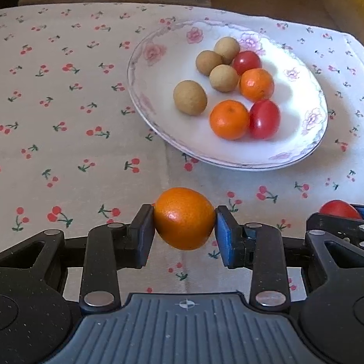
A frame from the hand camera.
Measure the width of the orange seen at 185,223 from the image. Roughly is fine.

3 cm

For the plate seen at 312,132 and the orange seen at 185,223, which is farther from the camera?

The plate

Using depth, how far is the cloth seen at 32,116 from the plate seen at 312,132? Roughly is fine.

24 cm

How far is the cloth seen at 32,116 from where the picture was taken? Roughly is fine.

23 cm

